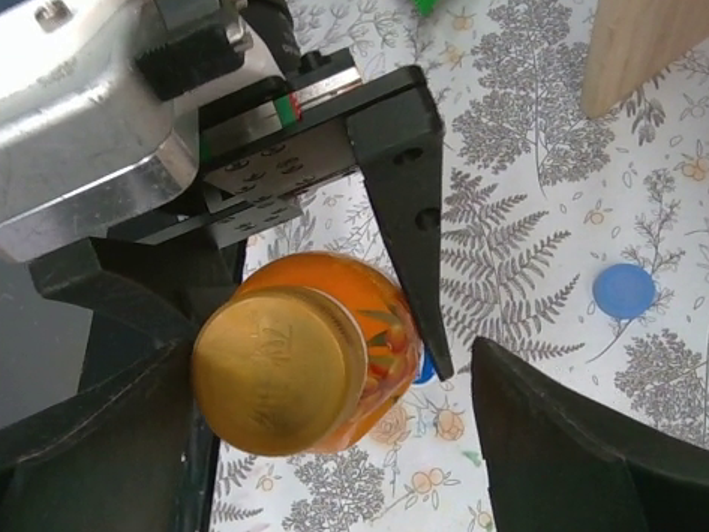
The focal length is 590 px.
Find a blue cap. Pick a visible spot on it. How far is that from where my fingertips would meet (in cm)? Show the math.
Where the fingertips would meet: at (332, 353), depth ~ 14.9 cm
Blue cap: at (625, 289), depth ~ 35.4 cm
Forward = object depth - fingertip depth = 35.4 - 14.9 = 20.5 cm
Right of the fingertips ~ 17.5 cm
Down from the fingertips ~ -1.2 cm
Straight-line distance = sqrt(forward**2 + right**2 + down**2) = sqrt(20.5**2 + 17.5**2 + (-1.2)**2) = 27.0 cm
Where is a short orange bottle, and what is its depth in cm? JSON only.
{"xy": [302, 361], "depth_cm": 13.1}
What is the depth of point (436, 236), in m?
0.18
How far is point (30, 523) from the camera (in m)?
0.07
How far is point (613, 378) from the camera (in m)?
0.35
